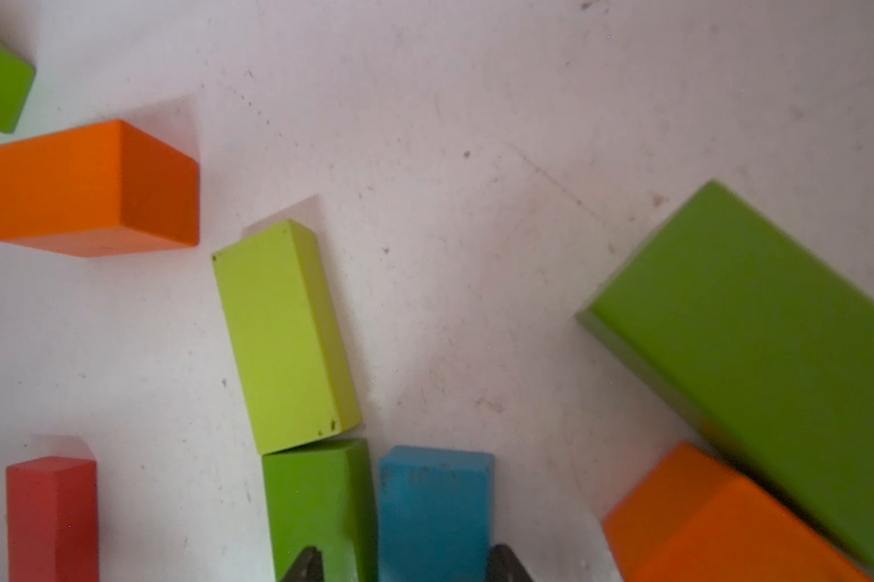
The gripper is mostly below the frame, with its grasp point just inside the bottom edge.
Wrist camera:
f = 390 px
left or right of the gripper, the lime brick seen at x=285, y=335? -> Left
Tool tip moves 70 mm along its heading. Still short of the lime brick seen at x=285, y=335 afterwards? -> No
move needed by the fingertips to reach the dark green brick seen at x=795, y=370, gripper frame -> 65 mm to the right / 55 mm up / 5 mm back
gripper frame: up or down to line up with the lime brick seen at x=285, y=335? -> Up
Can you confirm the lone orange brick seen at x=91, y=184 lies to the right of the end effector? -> No
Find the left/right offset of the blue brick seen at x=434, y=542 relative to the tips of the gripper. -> 6 mm to the right
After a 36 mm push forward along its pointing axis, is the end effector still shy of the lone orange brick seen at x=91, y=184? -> Yes
